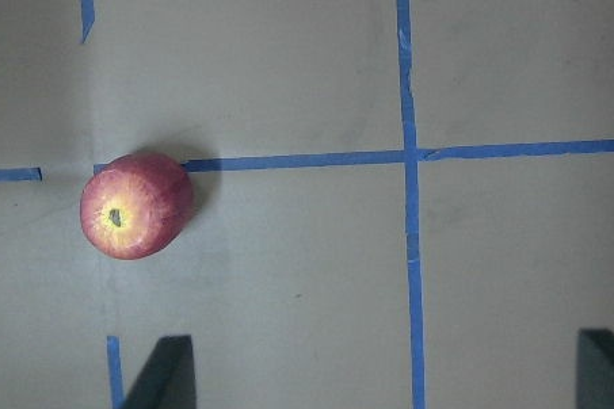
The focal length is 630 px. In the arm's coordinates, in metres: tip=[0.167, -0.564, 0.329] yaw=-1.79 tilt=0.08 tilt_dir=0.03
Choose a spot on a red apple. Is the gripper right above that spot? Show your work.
Red apple: at (137, 201)
Spot straight below the gripper: (360, 178)
Gap right in the picture ≈ -0.154 m
Gap up in the picture ≈ -0.005 m
Picture right, in the arm's axes = (cos(yaw), sin(yaw)) = (cos(-1.79), sin(-1.79)) = (-0.217, -0.976)
Picture up, in the arm's axes = (-sin(yaw), cos(yaw)) = (0.976, -0.217)
Move = gap right × picture right + gap up × picture up = -0.154 × (-0.217, -0.976) + (-0.005) × (0.976, -0.217) = (0.029, 0.151) m
Target = tip + move = (0.167, -0.564) + (0.029, 0.151) = (0.196, -0.413) m
Distance to move = √(0.029² + 0.151²) = 0.154 m
Lined up (within 0.02 m)? 0.154 ≥ 0.02, so no
